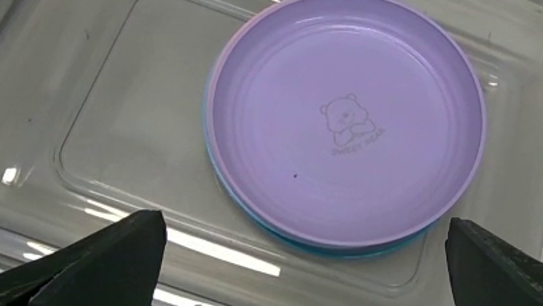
Give the along-axis distance from the fingertip plane to the lilac plate at (345, 120). 0.195 meters
distance left right from fingers to the lilac plate at (345, 120)? Right 0.021 meters
